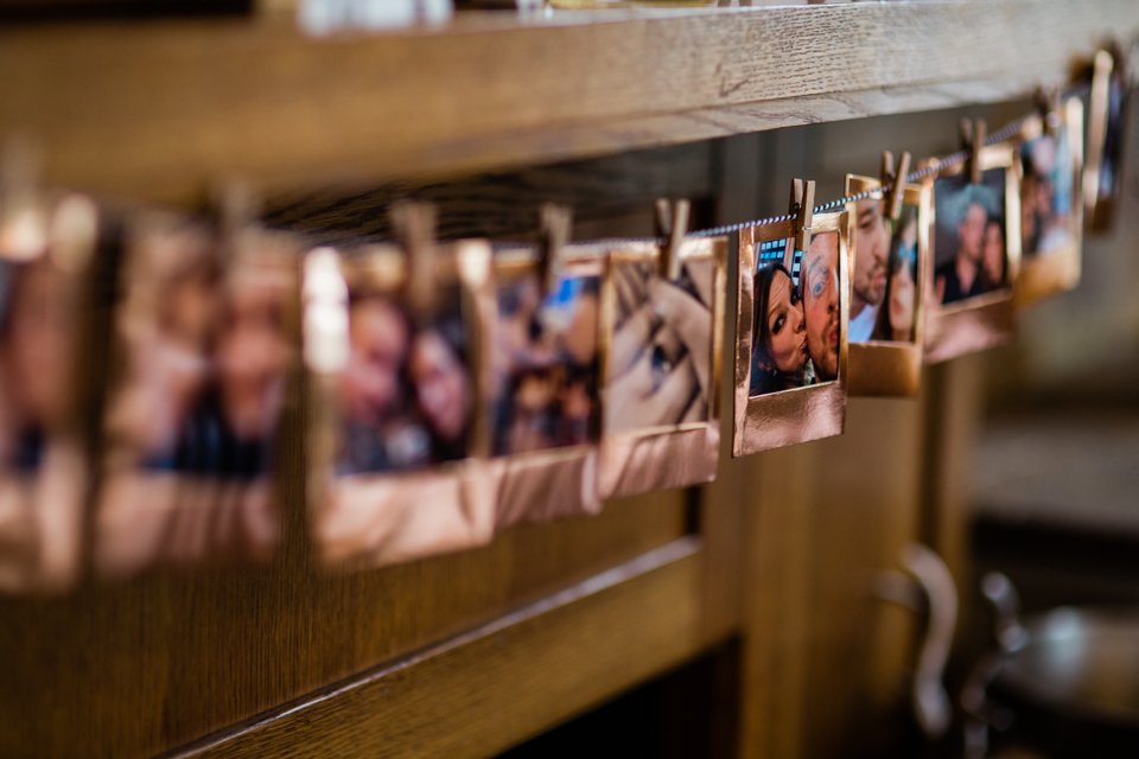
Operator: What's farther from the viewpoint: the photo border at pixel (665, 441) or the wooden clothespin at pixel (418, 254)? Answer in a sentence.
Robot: Between the photo border at pixel (665, 441) and the wooden clothespin at pixel (418, 254), the more distant from the lens is the photo border.
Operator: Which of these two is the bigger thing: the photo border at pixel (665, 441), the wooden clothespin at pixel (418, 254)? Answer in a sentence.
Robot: Taking the photo border at pixel (665, 441) and the wooden clothespin at pixel (418, 254) at their real sizes, the bigger is the photo border.
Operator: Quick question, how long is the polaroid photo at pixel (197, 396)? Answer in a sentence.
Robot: The true length of the polaroid photo at pixel (197, 396), not its pixel size, is 10.3 cm.
